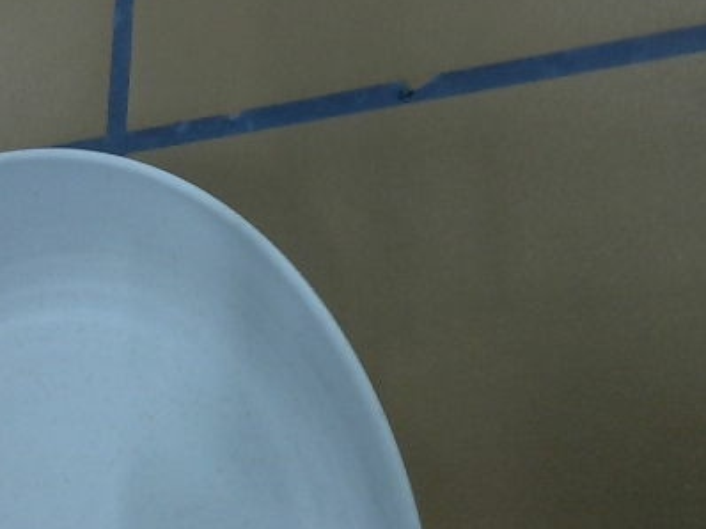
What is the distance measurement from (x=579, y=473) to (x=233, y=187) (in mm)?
158

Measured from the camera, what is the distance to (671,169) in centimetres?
26.1

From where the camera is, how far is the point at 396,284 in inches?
11.12

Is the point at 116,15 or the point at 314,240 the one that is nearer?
the point at 314,240

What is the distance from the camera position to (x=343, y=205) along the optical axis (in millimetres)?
295

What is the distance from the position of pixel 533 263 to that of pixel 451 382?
47 mm

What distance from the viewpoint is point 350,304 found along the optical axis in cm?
28.6

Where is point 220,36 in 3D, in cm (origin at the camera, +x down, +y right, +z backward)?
(-9.4, -5.4, -33.1)

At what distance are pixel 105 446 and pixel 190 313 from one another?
4.0 centimetres

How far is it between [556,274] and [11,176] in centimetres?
16.5

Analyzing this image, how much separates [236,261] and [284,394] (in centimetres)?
3.3

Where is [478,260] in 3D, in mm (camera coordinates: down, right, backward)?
(-2, 42, -275)

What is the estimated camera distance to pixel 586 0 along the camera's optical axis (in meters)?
0.282

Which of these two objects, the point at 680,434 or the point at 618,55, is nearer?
the point at 680,434

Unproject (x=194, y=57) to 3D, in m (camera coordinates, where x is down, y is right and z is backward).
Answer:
(-0.085, -0.065, -0.332)

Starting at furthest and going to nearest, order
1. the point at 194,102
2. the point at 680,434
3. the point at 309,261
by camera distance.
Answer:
the point at 194,102 → the point at 309,261 → the point at 680,434

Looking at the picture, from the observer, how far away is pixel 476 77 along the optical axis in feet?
0.951

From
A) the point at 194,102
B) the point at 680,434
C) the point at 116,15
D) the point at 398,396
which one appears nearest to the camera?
the point at 680,434

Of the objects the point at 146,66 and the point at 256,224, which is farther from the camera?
the point at 146,66

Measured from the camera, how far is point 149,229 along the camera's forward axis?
0.195 metres

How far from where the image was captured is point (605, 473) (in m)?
0.250

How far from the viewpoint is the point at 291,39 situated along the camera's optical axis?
1.045 feet

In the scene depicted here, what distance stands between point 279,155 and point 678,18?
149mm
